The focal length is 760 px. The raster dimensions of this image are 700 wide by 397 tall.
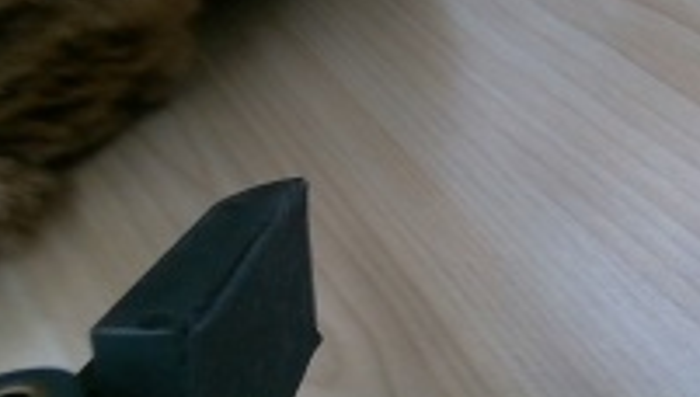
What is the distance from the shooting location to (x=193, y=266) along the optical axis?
7.7 cm

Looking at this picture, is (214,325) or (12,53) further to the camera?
(12,53)

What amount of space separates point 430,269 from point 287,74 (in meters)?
0.063

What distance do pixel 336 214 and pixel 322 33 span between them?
2.10 inches

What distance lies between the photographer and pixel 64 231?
16.9 cm

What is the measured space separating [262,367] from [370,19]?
12.7cm

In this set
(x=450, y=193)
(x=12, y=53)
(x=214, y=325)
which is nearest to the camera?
(x=214, y=325)

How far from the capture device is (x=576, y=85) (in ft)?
0.560

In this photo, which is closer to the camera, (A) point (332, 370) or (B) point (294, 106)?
(A) point (332, 370)

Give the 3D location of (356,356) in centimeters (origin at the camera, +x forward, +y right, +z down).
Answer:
(14.3, 0.2, 2.9)

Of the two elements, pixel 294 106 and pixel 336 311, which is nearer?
pixel 336 311

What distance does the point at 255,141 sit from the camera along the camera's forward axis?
0.175 m

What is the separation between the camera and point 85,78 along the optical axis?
157 mm

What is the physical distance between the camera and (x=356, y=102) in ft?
0.581

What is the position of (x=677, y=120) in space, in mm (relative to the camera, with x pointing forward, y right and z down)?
(161, 74, -18)

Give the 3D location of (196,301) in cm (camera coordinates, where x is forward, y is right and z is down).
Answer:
(7.1, -1.3, 0.9)

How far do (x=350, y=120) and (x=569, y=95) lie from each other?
0.167 ft

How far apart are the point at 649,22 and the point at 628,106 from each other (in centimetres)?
2.8

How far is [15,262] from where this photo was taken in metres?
0.167

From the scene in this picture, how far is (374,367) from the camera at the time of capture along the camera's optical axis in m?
0.142

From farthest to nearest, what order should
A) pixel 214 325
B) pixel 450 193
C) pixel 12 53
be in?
pixel 450 193 > pixel 12 53 > pixel 214 325

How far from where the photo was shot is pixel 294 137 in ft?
0.571
